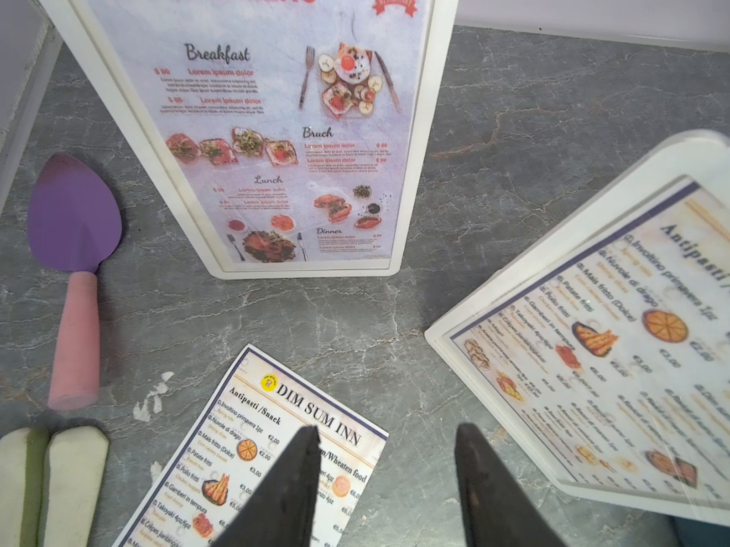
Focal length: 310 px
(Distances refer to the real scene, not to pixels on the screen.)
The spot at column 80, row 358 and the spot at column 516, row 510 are 29 cm apart.
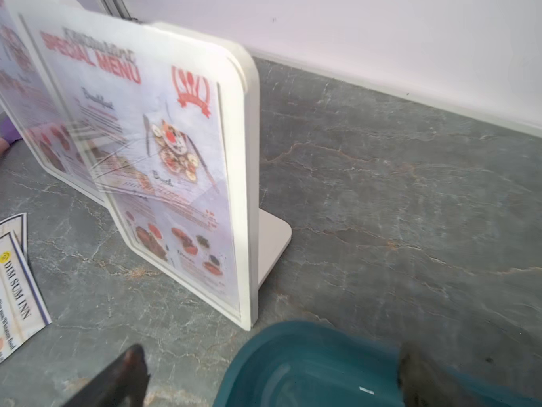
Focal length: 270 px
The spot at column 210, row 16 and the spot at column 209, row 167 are 44 cm apart.
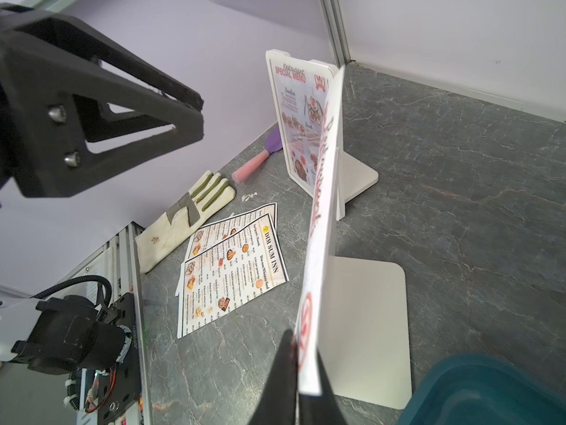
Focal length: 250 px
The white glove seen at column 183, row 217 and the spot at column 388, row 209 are 44 cm apart.
